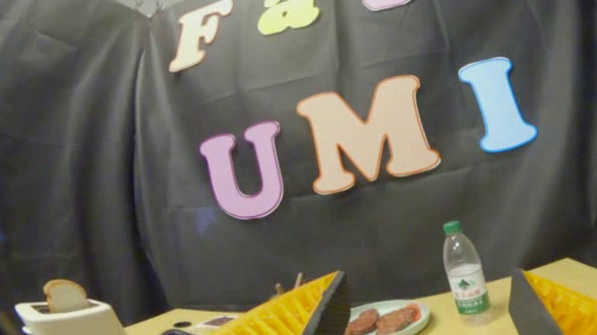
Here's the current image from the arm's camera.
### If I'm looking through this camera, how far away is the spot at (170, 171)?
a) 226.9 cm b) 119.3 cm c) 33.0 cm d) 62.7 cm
b

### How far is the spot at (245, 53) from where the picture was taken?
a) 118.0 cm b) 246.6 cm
a

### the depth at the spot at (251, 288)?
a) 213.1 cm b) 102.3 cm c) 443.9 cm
b

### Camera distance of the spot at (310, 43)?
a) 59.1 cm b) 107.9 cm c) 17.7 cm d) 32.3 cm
b

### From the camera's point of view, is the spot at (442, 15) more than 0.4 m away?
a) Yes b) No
a

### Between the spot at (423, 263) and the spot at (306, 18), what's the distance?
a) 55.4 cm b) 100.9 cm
b

